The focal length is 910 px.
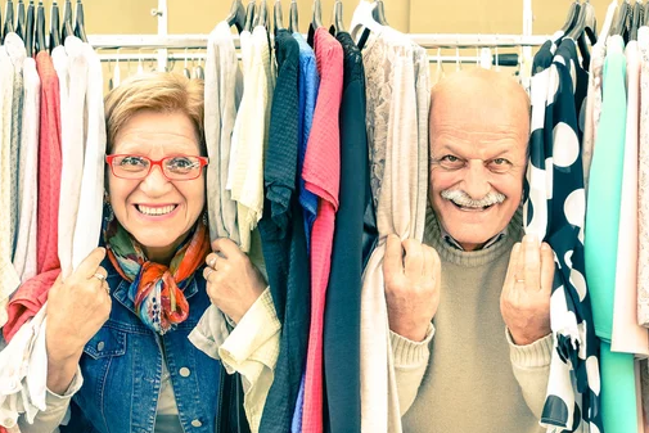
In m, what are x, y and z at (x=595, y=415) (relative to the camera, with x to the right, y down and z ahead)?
(0.56, 0.41, 1.89)

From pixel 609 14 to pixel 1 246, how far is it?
1457 millimetres

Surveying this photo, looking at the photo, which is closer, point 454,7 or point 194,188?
point 194,188

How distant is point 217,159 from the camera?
1996mm

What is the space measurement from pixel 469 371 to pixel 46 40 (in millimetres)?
1341

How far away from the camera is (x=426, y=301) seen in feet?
6.56

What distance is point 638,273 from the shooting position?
1.87 metres

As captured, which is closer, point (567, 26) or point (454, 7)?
point (567, 26)

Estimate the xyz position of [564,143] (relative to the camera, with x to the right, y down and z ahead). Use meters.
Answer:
(0.52, -0.16, 1.97)

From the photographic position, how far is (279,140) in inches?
72.9

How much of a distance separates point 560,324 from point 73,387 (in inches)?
42.4

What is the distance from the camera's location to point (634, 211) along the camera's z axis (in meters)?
1.89

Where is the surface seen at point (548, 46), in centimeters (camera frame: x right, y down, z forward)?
(50, -38, 204)

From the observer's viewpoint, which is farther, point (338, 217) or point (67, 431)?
point (67, 431)

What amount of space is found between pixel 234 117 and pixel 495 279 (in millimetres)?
741

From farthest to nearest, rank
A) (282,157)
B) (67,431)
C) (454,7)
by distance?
(454,7), (67,431), (282,157)

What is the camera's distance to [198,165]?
79.6 inches

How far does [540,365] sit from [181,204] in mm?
873

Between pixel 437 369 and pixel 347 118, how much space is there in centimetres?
68

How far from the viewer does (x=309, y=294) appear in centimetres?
193

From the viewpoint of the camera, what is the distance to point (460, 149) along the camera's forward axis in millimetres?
2017

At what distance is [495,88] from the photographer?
2.05 m

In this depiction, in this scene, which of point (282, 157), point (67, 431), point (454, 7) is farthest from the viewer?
point (454, 7)
